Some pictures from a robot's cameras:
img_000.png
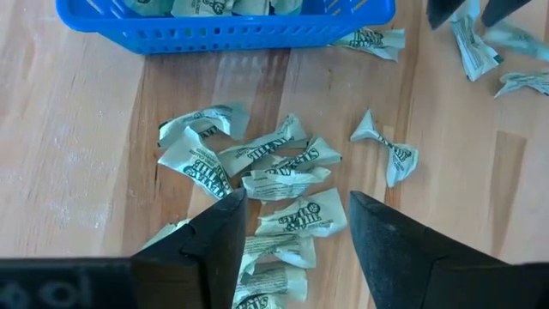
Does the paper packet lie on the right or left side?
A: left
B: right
B
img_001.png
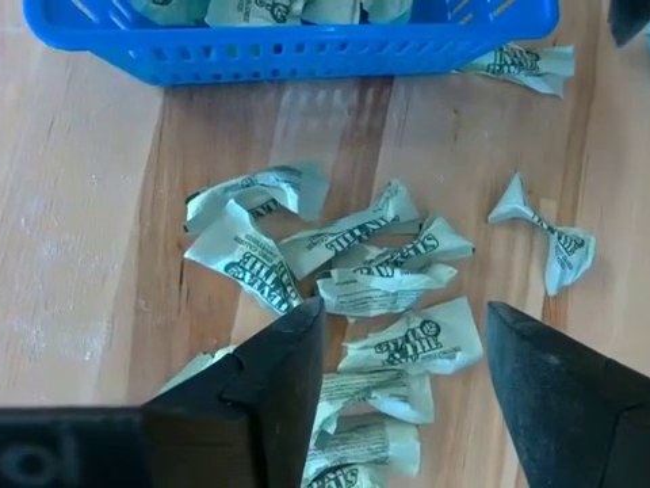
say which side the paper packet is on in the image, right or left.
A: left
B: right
B
